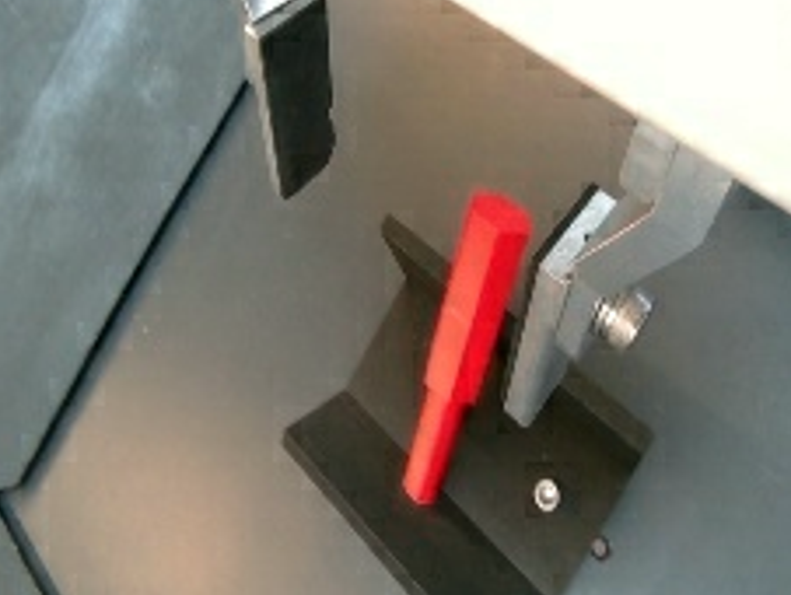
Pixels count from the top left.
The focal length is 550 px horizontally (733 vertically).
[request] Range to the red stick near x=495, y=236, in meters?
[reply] 0.170 m
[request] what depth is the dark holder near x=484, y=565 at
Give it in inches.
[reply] 8.7 in
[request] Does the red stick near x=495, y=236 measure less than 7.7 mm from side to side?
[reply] nope
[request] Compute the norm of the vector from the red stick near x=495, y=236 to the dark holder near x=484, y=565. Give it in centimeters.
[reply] 10.4 cm
